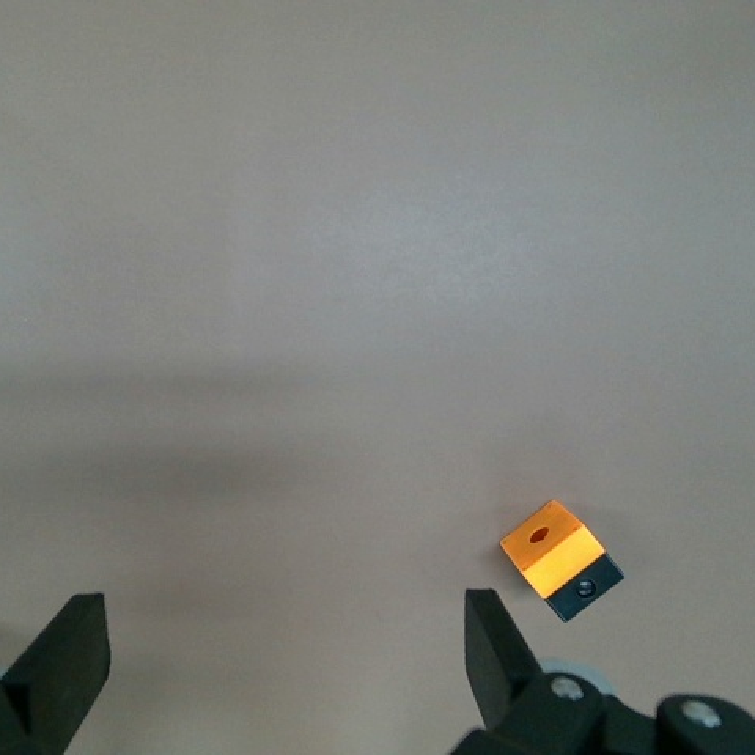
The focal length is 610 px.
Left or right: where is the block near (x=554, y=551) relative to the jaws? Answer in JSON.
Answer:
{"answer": "right"}
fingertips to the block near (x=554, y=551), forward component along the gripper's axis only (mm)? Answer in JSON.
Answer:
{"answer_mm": 362}
